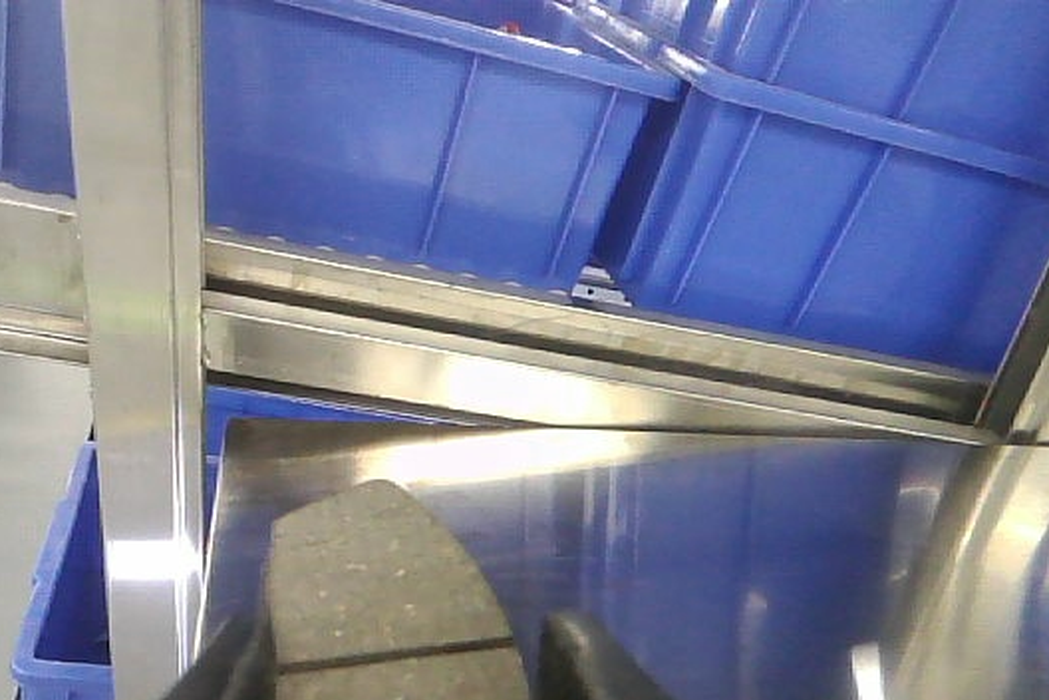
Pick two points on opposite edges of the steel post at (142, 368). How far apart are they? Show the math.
True span: about 6.4 cm
Edge pixels: (90, 369), (203, 367)
Apparent span = sqrt((203 - 90)^2 + (369 - 367)^2) = 113 px
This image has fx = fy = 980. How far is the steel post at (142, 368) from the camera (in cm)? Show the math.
Depth = focal length * true span / apparent span = 980 * 6.4 / 113 = 55.5 cm
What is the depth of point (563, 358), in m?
0.647
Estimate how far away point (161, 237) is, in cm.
54.2
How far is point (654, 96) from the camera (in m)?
0.662
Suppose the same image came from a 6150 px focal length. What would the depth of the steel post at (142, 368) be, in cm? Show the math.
Depth = focal length * true span / apparent span = 6150 * 6.4 / 113 = 348.3 cm
